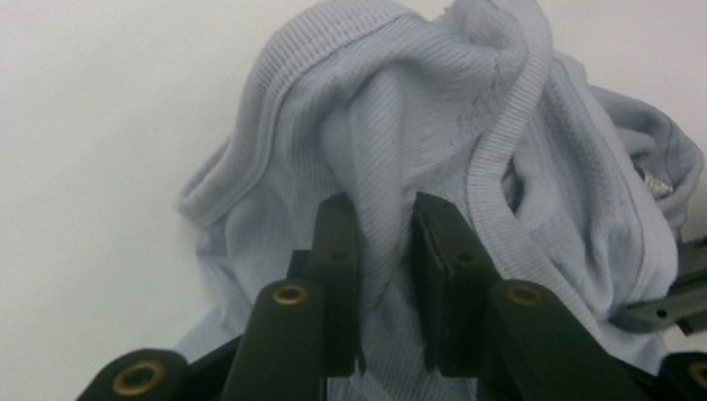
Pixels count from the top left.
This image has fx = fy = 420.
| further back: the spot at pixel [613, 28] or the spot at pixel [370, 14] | the spot at pixel [613, 28] |
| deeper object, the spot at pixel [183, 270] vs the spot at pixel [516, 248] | the spot at pixel [183, 270] |
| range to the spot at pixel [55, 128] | 18 centimeters |
